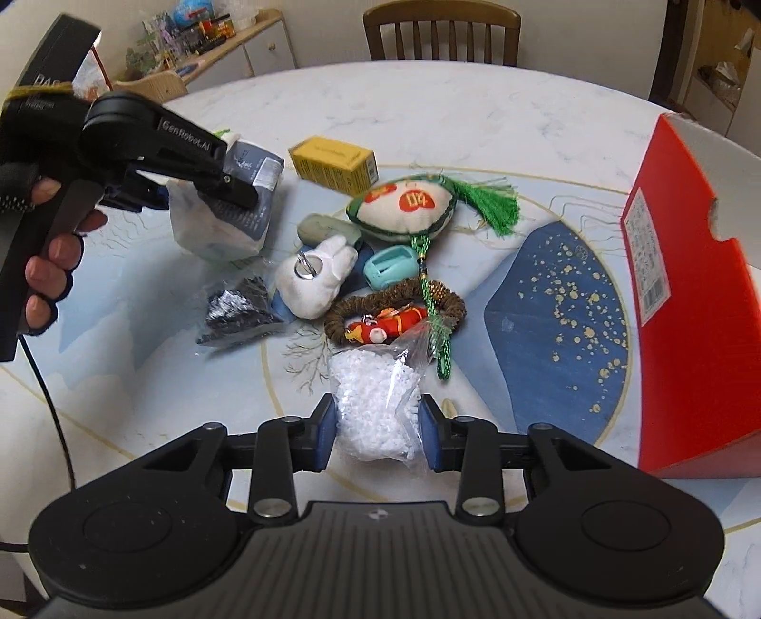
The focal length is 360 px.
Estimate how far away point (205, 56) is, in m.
0.649
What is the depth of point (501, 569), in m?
0.041
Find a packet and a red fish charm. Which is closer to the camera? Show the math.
Packet: pixel (228, 209), depth ≈ 21.4 cm
Red fish charm: pixel (388, 326), depth ≈ 19.0 cm
Comparison: 19.0 < 21.4
Closer to the camera: red fish charm
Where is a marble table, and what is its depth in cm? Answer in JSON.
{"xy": [428, 95], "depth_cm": 37.4}
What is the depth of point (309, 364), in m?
0.213
